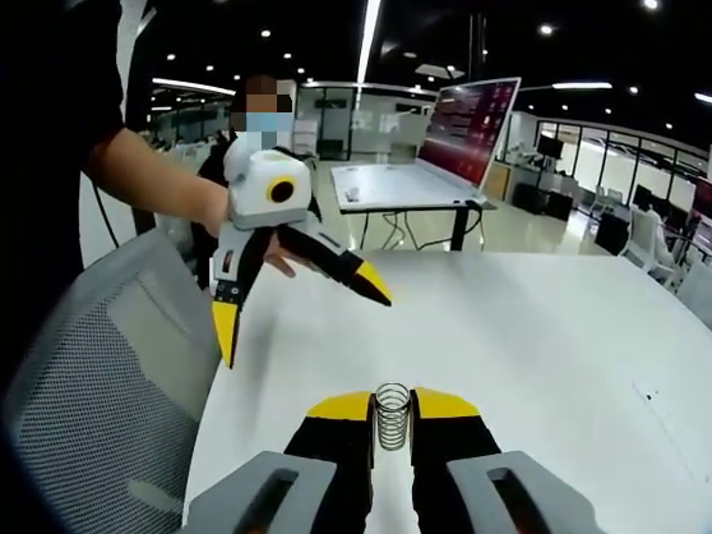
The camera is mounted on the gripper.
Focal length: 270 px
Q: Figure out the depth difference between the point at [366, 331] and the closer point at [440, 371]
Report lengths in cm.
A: approx. 6.5 centimetres
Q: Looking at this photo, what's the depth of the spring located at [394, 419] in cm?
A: approx. 10.9 centimetres
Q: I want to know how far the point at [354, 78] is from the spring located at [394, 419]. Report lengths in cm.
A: approx. 621.1 centimetres
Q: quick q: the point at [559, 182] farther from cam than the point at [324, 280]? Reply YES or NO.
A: YES
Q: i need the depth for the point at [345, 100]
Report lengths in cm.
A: approx. 504.9 centimetres
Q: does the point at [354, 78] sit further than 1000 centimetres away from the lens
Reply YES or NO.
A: NO
